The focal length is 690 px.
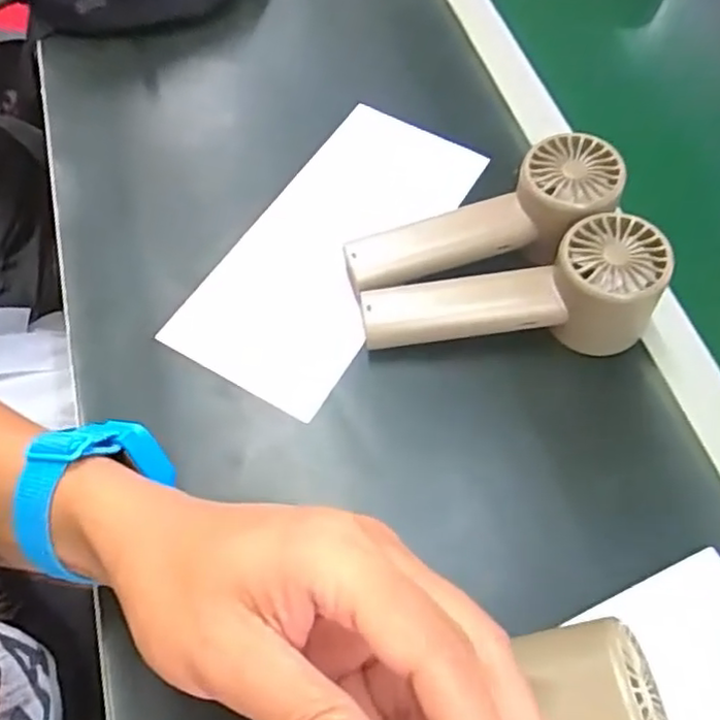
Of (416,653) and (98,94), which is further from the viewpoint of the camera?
(98,94)

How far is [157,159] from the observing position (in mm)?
463

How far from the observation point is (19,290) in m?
0.969

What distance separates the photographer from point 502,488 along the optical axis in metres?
0.366

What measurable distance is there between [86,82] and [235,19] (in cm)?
12.0

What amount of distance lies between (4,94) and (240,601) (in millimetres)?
731

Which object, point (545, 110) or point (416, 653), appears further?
point (545, 110)

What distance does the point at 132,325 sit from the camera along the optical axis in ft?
1.264

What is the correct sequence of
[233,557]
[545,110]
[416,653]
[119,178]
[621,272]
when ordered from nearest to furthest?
[416,653] → [233,557] → [621,272] → [119,178] → [545,110]

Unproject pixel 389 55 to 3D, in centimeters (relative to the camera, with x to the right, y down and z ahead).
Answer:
(2.1, -22.3, 50.5)

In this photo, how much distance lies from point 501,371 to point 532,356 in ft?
0.066

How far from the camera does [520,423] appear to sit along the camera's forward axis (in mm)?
375

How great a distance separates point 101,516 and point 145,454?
0.044m

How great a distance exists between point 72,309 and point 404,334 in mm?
187

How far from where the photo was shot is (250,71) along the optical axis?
0.510 metres

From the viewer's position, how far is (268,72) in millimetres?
508

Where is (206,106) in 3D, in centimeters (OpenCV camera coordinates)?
(-11.0, -18.1, 49.5)

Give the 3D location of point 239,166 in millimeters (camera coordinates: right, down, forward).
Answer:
(-79, -127, 453)

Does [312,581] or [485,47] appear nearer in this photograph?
[312,581]

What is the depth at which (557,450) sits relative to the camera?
37.3cm

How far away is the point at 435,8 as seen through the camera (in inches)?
21.10

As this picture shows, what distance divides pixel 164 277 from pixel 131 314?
0.031 meters

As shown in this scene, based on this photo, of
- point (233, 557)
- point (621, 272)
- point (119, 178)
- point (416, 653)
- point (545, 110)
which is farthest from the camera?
point (545, 110)
